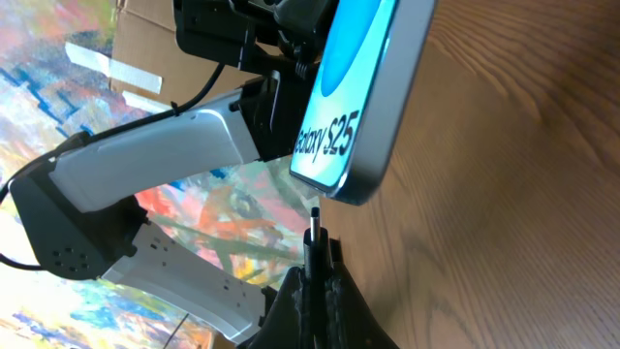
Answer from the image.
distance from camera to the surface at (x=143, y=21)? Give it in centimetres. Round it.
75 cm
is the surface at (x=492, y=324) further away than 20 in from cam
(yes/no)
No
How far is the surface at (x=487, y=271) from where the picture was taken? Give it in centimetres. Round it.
31 cm
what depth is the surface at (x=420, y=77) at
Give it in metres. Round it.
0.56 m
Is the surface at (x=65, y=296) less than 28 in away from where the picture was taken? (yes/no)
No
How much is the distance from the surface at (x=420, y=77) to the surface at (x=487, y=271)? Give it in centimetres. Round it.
37 cm
